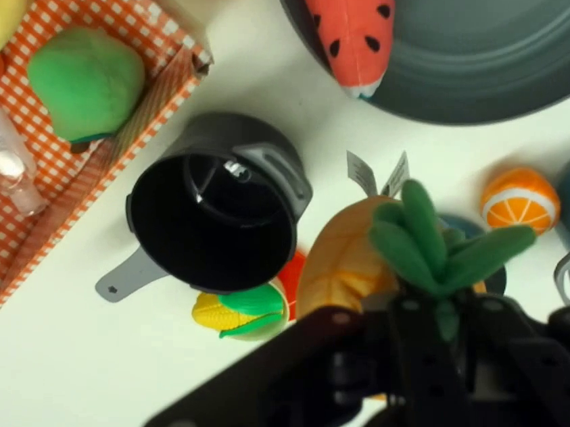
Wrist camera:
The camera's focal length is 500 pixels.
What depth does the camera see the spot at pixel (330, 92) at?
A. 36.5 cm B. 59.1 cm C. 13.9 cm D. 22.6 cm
A
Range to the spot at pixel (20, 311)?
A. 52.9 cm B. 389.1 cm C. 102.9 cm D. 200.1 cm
A
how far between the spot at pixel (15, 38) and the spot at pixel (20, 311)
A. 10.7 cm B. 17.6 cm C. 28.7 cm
C
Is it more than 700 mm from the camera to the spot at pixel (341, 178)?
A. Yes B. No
B
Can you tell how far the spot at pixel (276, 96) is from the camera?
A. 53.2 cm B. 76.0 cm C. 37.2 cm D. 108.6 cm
C
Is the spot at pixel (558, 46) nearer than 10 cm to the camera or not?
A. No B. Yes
A
